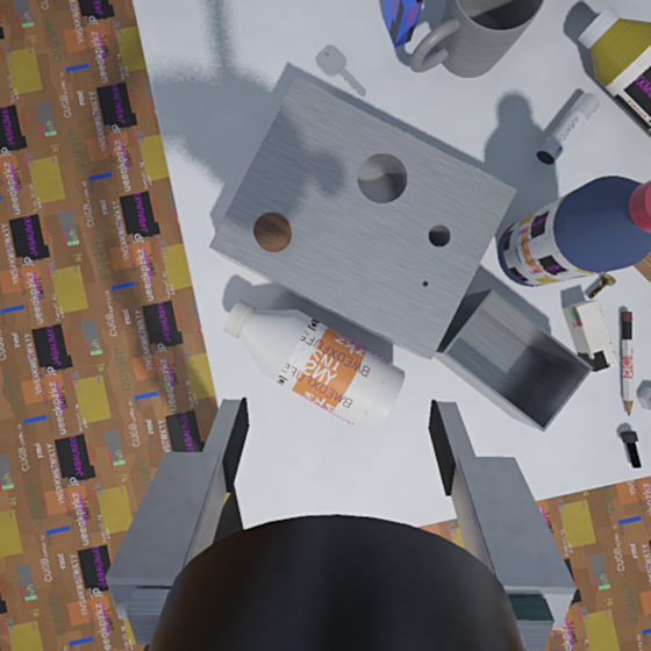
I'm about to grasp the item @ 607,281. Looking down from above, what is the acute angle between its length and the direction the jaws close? ~43°
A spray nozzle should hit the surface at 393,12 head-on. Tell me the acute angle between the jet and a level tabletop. ~0°
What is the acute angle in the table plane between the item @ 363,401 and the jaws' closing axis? ~29°
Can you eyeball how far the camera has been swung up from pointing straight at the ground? ~1°
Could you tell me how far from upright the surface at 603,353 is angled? ~90°
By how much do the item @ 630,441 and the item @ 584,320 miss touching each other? ~6.3 centimetres
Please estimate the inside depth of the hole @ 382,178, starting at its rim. ~4.4 centimetres
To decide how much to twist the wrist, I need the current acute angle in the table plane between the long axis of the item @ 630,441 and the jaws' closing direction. ~76°
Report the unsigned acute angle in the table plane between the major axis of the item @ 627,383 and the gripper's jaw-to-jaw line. ~89°
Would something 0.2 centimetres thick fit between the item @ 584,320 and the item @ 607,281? yes
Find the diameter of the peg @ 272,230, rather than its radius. ~2.8 centimetres
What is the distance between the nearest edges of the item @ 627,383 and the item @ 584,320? ~1.5 centimetres
